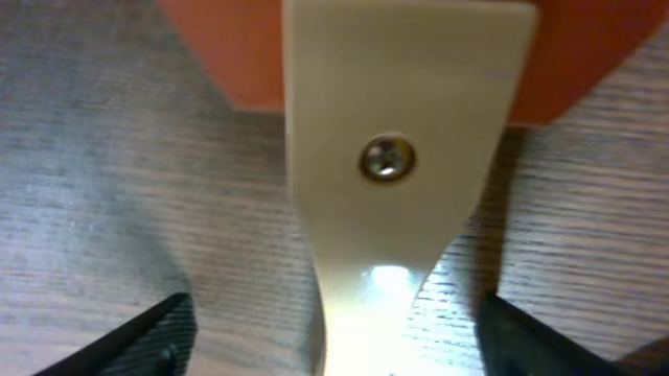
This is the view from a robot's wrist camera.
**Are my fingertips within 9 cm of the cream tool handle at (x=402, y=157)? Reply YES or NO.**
YES

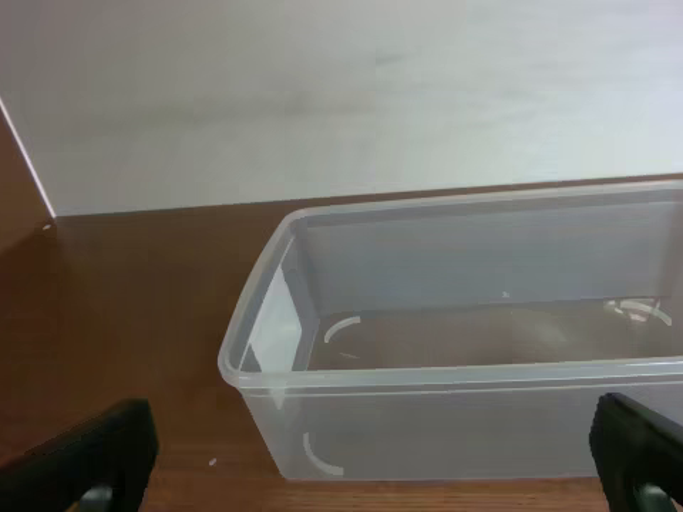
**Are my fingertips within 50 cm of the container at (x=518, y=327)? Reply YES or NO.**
YES

